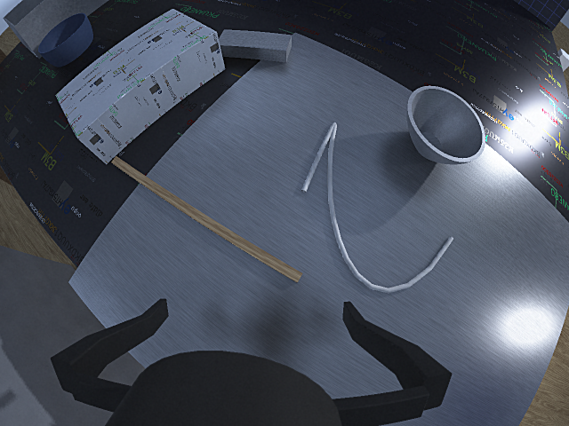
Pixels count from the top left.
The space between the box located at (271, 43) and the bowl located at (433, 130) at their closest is 14.5 centimeters.
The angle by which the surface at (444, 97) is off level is 72 degrees.
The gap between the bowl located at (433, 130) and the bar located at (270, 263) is 15.0 centimeters.
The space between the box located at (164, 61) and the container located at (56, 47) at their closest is 15.1 centimeters.
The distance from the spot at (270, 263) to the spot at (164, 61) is 21.6 centimeters.
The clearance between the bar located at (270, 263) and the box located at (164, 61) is 0.7 centimeters.
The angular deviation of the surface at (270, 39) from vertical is 90 degrees.
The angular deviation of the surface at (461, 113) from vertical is 21 degrees.
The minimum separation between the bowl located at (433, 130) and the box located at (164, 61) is 20.1 centimeters.
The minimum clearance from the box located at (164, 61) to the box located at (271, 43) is 0.8 centimeters.
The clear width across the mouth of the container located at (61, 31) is 9.6 centimeters.
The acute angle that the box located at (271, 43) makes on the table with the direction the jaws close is 12 degrees.
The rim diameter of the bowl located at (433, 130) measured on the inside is 7.9 centimeters.
